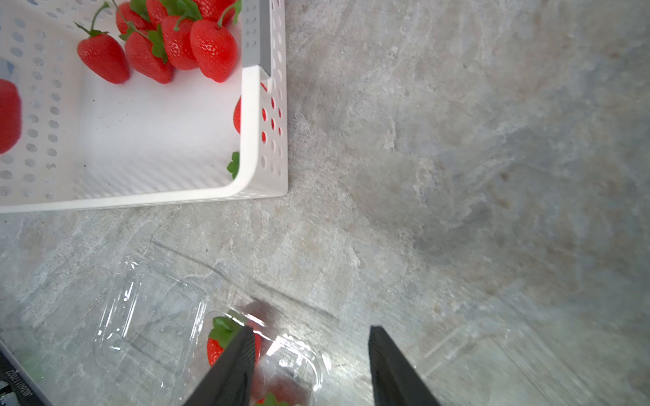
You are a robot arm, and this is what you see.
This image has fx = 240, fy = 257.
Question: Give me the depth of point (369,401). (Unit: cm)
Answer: That's 18.0 centimetres.

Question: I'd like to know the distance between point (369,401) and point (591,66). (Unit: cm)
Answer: About 26.3 centimetres, straight-line.

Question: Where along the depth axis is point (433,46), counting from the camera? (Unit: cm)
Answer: About 19.0 centimetres from the camera.

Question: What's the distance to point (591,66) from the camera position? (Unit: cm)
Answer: About 16.6 centimetres from the camera.

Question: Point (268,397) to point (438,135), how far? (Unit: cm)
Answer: Roughly 22.1 centimetres in a straight line.

